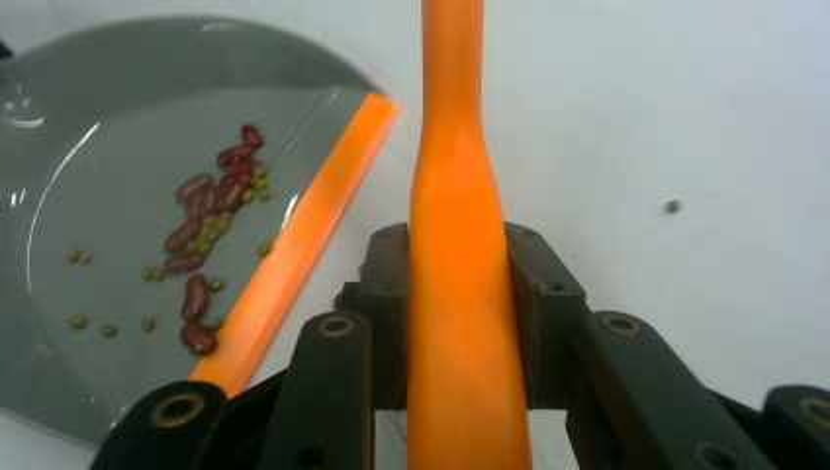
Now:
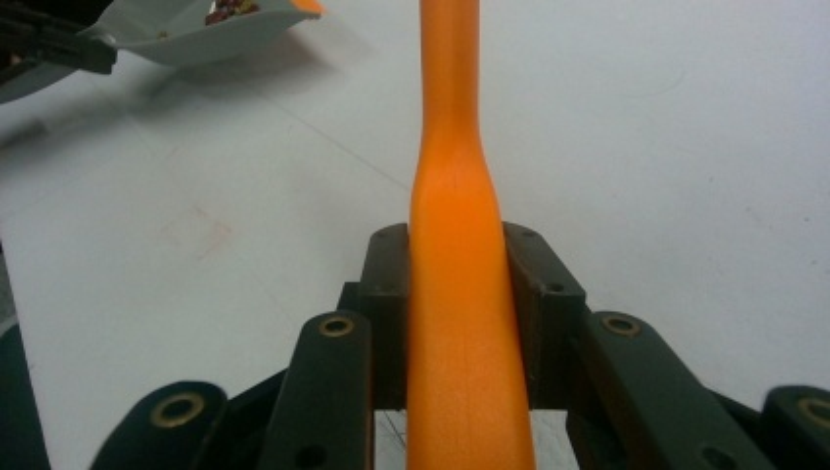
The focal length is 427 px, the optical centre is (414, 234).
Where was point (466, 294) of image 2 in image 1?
moved
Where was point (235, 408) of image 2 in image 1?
on the gripper
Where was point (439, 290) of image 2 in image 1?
moved
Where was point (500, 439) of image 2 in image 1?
moved
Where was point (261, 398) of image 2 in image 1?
on the gripper
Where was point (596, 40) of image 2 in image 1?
[795, 77]
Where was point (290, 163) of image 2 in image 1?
[363, 207]
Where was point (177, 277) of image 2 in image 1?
hidden
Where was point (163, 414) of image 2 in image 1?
on the gripper
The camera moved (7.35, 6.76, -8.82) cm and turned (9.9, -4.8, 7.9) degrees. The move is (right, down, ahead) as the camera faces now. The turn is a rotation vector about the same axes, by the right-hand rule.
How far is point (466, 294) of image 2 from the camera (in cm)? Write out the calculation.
Match in image 1: it moved, so can't triangulate
Estimated depth ≈ 8.5 cm
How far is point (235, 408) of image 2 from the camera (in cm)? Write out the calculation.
Match in image 1: it moves with the camera, so can't triangulate
Estimated depth ≈ 6.2 cm
